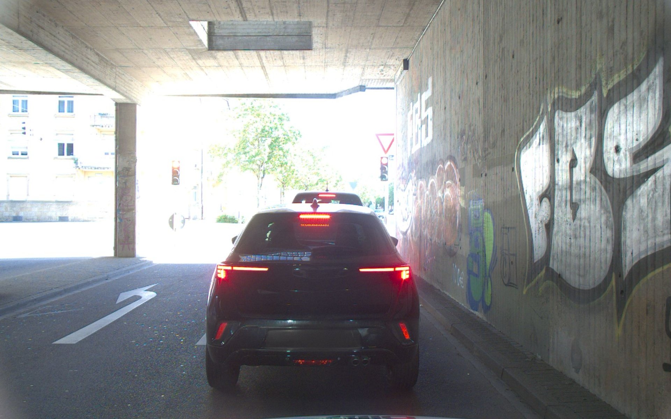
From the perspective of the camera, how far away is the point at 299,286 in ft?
14.0

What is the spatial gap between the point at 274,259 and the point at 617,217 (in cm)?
261

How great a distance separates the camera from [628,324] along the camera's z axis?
402 cm

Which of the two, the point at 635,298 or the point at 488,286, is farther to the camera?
the point at 488,286

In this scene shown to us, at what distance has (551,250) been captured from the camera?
5414 millimetres

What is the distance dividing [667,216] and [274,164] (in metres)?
57.5

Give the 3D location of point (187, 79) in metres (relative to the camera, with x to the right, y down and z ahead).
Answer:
(-4.15, -3.27, 15.25)

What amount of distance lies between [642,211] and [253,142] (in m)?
55.5

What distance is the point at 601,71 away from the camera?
14.6 ft

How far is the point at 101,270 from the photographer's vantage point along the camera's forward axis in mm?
12278

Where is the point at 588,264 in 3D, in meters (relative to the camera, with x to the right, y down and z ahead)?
(2.03, 0.46, 4.64)

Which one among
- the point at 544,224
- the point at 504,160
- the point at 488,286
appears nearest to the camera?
the point at 544,224

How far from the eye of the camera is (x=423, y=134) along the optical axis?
11.7 metres

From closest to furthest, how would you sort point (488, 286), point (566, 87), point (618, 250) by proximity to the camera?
point (618, 250) < point (566, 87) < point (488, 286)

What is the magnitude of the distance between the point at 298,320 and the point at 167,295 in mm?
5999

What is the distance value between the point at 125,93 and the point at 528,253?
11.7 meters

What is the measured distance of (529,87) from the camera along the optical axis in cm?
586

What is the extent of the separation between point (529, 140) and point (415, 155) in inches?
270

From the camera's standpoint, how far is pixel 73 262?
1481 cm

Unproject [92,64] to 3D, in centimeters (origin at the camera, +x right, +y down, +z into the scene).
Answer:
(-539, -293, 1223)

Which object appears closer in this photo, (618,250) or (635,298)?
(635,298)

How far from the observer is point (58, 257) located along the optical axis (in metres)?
16.7

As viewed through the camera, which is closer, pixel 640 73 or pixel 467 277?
pixel 640 73
